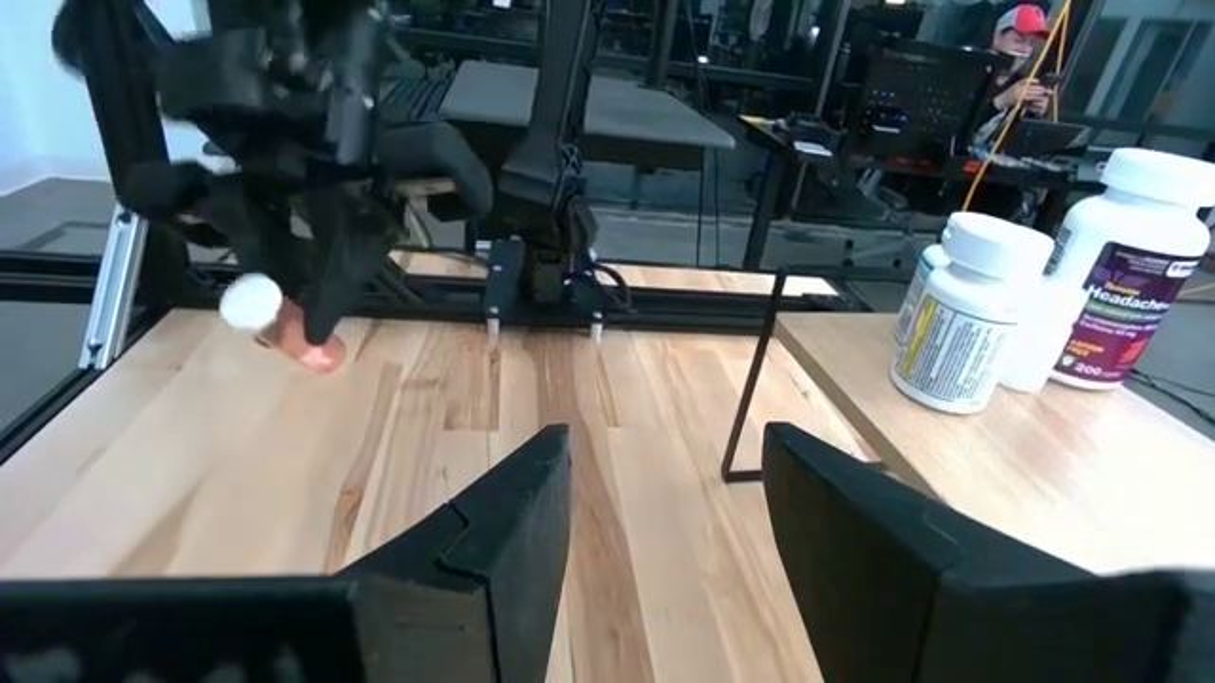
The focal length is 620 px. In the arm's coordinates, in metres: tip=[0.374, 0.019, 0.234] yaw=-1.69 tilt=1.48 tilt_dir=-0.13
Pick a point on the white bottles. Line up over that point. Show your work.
White bottles: at (959, 312)
Spot straight below the gripper: below the picture
Error right in the picture: about 0.158 m
Error up in the picture: about 0.184 m
Picture right, in the arm's axes = (cos(yaw), sin(yaw)) = (cos(-1.69), sin(-1.69)) = (-0.119, -0.993)
Picture up, in the arm's axes = (-sin(yaw), cos(yaw)) = (0.993, -0.119)
Move = error right * picture right + error up * picture up = 0.158 * (-0.119, -0.993) + 0.184 * (0.993, -0.119) = (0.164, -0.179) m
New position = tip + move = (0.374, 0.019) + (0.164, -0.179) = (0.538, -0.160) m
Length of the move = sqrt(0.164^2 + (-0.179)^2) = 0.243 m
Lined up before the move (within 0.02 m)? 0.243 >= 0.02, so no
